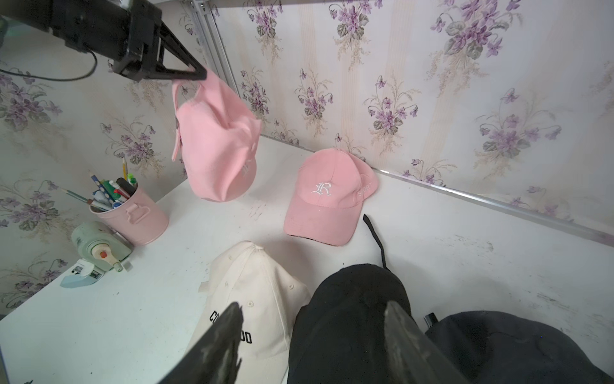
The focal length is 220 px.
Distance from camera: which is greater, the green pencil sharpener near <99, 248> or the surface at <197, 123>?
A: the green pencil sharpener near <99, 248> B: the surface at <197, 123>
A
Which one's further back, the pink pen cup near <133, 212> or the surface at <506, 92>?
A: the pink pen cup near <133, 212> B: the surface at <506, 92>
A
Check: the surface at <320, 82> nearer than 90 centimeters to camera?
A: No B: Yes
B
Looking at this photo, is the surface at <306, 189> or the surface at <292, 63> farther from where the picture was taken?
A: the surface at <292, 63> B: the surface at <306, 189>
A
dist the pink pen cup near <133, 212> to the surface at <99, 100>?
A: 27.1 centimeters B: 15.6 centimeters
A
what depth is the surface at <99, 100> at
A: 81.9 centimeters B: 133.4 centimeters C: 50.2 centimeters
C
